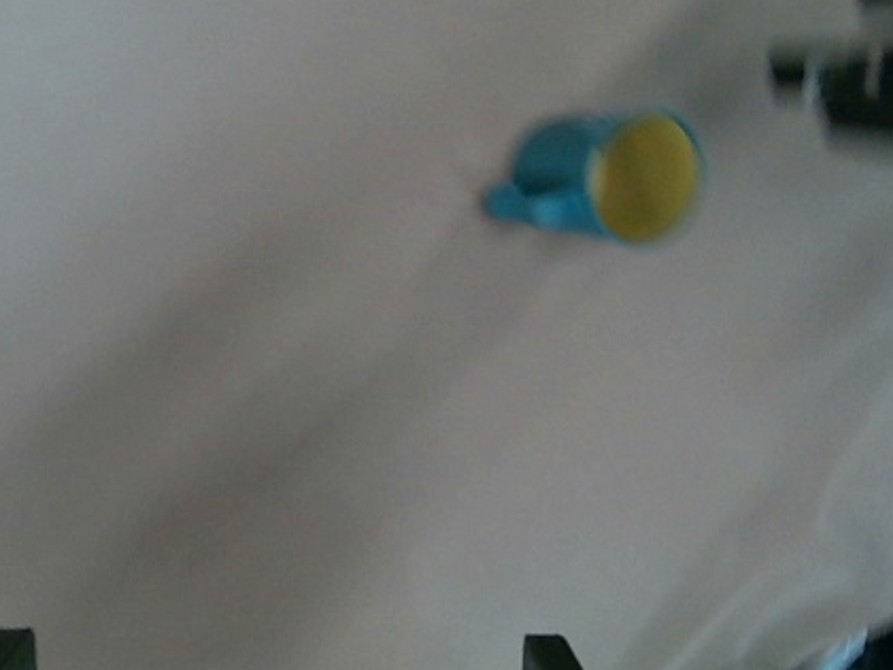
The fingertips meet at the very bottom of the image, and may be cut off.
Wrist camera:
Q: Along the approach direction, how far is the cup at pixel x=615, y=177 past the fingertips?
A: 32.7 centimeters
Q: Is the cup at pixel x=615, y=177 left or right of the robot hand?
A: right
